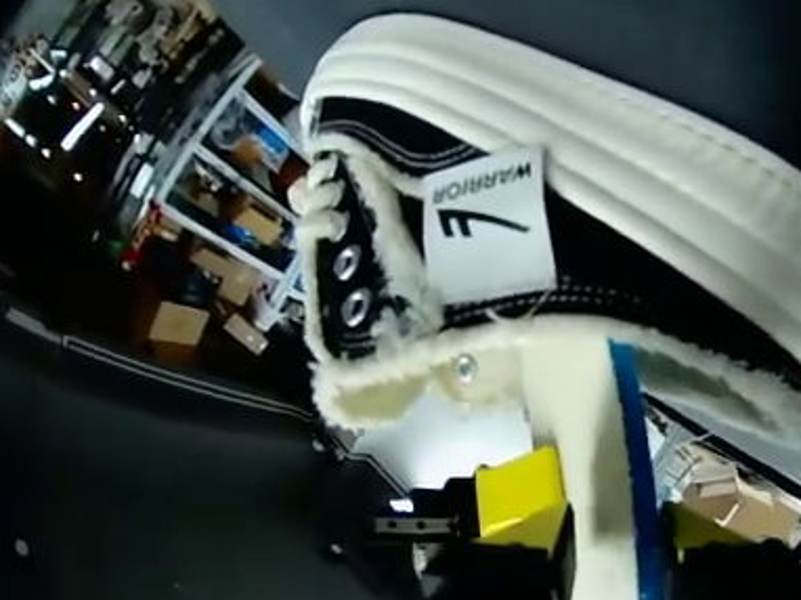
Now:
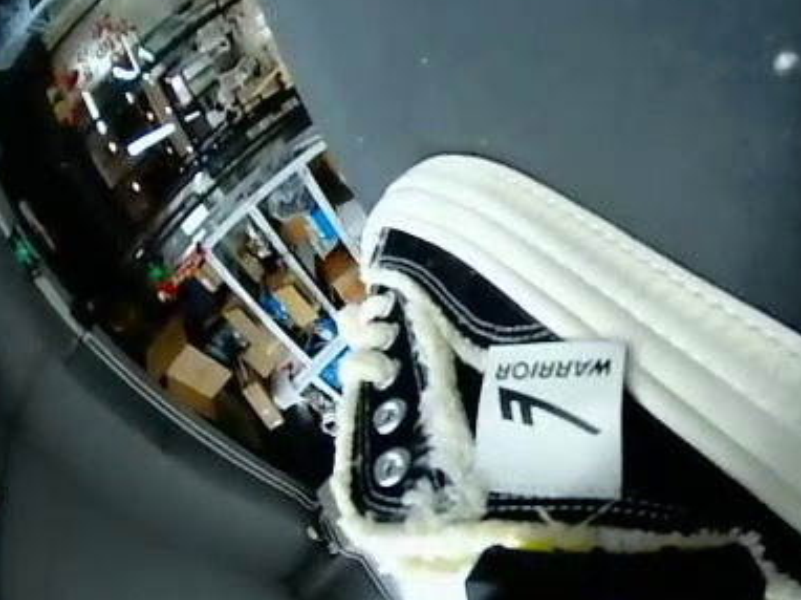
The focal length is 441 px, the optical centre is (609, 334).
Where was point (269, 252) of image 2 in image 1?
[222, 183]
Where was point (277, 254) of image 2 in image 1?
[231, 182]
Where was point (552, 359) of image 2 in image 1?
[479, 174]
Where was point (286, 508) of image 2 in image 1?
[288, 429]
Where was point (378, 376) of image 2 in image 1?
[331, 231]
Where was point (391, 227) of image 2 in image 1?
[324, 96]
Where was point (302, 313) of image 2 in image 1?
[267, 231]
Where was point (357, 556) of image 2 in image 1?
[364, 457]
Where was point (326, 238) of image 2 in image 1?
[276, 151]
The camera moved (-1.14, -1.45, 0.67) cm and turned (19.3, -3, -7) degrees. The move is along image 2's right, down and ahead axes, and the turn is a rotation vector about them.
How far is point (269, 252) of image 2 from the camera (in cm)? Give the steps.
In image 1: (222, 183)
Lens distortion: too large to triangulate
Depth by eye ≈ 197.5 cm
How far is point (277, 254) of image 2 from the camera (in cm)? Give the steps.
In image 1: (231, 182)
Lens distortion: too large to triangulate
Depth by eye ≈ 202.1 cm
